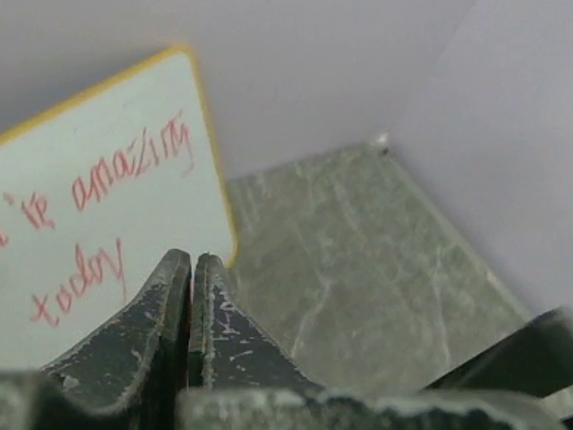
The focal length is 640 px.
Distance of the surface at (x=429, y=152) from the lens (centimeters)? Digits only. 106.2
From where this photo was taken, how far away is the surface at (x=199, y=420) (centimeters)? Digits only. 3.4
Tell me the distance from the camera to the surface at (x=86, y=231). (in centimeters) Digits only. 58.7
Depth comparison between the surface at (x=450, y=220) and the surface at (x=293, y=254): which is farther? surface at (x=450, y=220)
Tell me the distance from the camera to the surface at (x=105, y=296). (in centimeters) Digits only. 62.2
